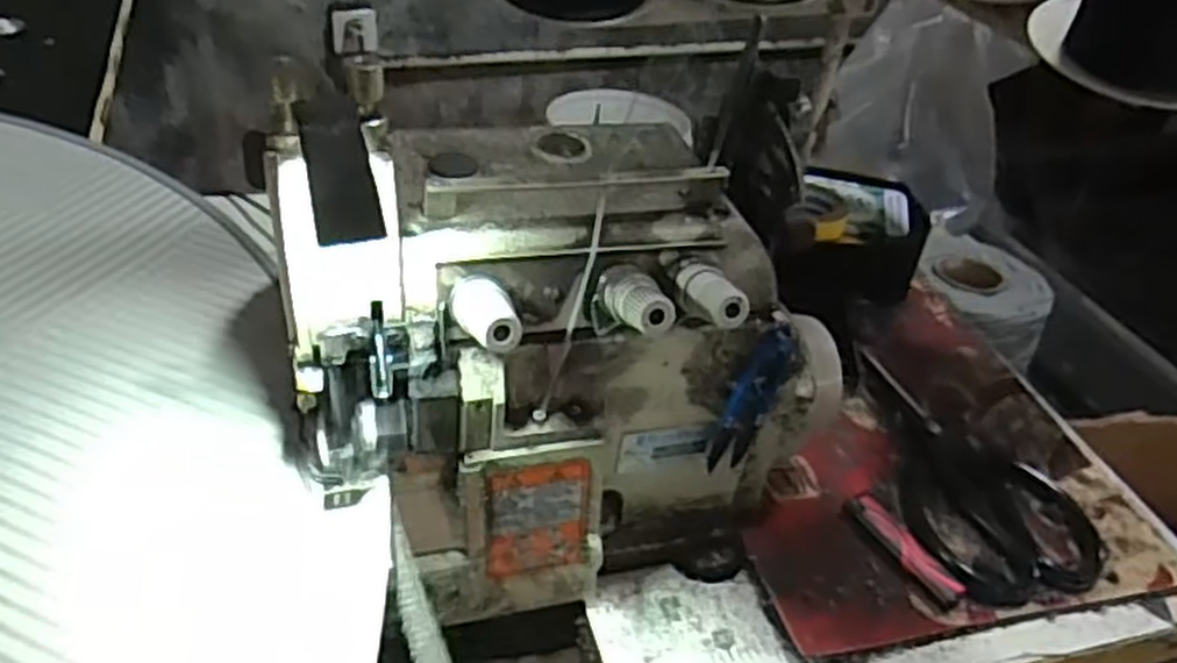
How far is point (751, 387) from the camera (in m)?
0.463
